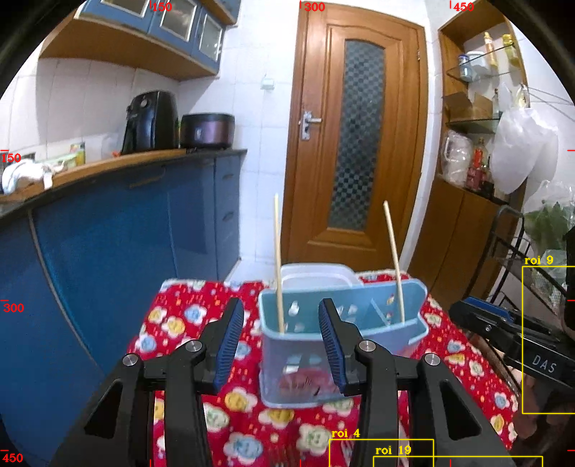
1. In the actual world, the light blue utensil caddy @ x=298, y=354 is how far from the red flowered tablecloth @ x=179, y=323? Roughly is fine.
24 centimeters
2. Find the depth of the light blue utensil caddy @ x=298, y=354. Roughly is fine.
17 centimeters
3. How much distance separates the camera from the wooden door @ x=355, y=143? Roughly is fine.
120 centimeters
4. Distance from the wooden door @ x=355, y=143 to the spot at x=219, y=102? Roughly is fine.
92 centimeters
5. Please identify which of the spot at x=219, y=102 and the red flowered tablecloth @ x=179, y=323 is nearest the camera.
the red flowered tablecloth @ x=179, y=323
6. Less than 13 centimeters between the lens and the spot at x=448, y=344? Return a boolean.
false
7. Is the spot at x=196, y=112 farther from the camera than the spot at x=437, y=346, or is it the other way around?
the spot at x=196, y=112
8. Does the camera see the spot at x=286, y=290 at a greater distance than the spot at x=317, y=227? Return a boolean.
false
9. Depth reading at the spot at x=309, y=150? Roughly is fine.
125 centimeters
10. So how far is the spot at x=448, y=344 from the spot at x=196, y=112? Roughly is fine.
169 centimeters
